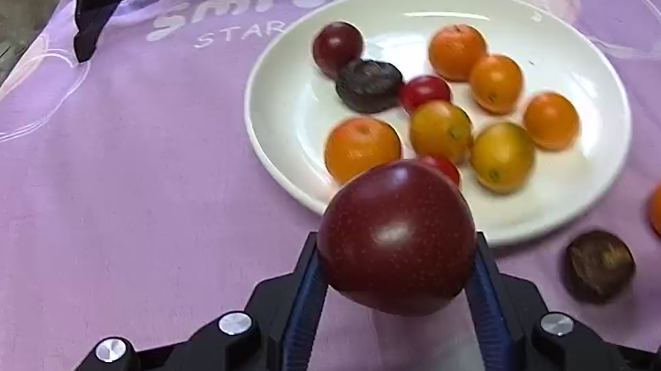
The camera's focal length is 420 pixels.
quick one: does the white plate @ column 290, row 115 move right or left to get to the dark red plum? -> Right.
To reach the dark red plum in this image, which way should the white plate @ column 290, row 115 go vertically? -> Down.
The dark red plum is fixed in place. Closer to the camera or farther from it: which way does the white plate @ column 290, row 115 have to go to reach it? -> Closer.
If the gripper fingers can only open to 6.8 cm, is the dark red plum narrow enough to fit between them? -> Yes.
